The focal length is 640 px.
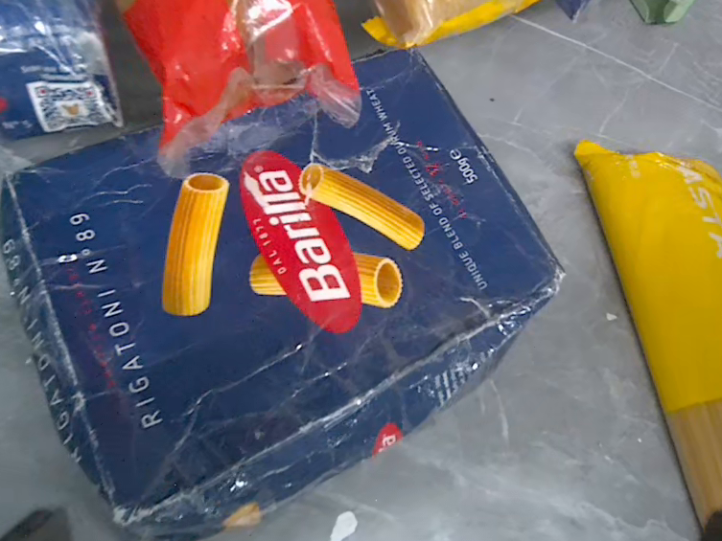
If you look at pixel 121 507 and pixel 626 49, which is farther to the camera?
pixel 626 49

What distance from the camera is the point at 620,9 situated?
0.468 meters

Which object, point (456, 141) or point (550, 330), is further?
point (550, 330)

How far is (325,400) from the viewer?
9.73 inches

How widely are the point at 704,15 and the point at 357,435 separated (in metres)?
0.438

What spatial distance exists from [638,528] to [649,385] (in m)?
0.067

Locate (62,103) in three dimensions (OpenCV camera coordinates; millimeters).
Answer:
(-86, -46, 187)

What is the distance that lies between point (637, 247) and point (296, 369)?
210 millimetres

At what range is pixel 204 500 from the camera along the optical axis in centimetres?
22.7

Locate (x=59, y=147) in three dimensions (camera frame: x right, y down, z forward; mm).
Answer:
(-158, -62, 341)

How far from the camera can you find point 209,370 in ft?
0.813

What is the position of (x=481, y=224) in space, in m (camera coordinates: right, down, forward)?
(0.055, -0.021, 0.292)

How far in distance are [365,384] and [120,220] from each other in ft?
0.382

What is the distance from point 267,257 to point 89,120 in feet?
0.299

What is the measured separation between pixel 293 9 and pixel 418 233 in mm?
122

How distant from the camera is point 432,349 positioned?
0.263 meters

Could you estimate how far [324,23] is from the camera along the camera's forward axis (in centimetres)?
19.9

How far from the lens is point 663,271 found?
13.50 inches

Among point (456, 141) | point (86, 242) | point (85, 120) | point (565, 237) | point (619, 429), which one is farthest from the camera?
point (565, 237)

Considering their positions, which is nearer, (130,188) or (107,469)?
(107,469)

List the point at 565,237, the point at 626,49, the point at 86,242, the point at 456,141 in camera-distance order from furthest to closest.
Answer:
the point at 626,49 > the point at 565,237 > the point at 456,141 > the point at 86,242

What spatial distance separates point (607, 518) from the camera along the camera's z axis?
12.31 inches

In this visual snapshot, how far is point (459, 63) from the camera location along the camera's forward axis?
41.5 cm
